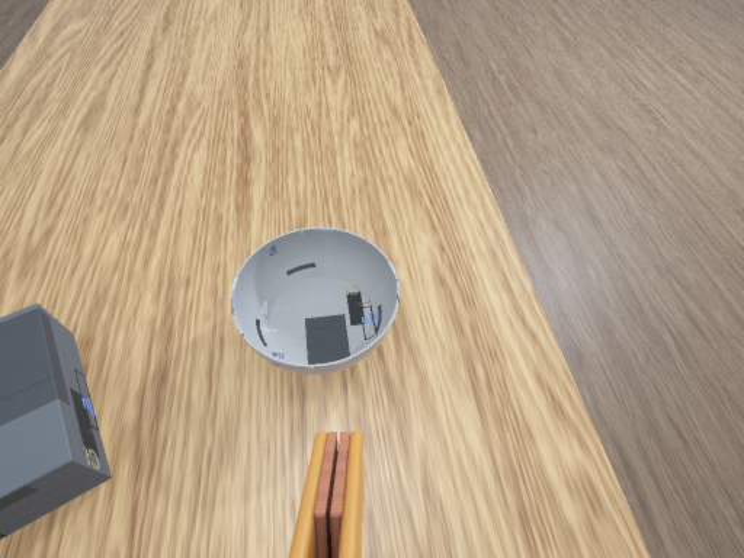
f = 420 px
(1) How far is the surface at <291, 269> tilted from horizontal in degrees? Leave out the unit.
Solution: 50
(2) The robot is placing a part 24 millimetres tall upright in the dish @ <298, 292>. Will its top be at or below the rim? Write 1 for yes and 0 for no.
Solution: 1
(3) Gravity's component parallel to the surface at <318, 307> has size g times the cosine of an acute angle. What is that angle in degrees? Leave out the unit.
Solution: 90
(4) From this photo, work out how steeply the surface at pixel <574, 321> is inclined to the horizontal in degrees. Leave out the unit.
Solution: 0
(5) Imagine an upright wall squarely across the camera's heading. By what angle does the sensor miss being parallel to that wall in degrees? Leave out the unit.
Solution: 54
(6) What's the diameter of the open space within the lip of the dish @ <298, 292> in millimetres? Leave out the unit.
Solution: 127
